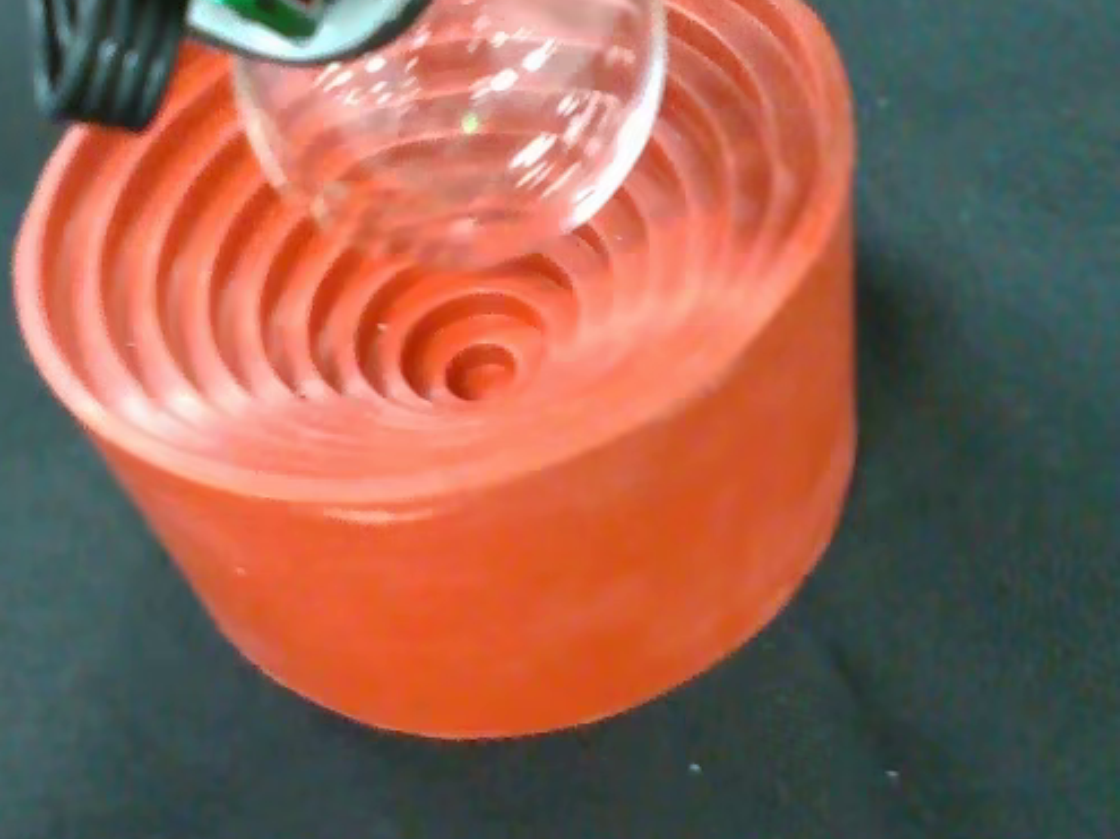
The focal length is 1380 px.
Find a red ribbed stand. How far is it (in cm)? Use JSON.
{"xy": [494, 503], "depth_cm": 12.7}
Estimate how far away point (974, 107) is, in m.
0.21
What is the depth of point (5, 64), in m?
0.28
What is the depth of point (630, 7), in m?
0.15
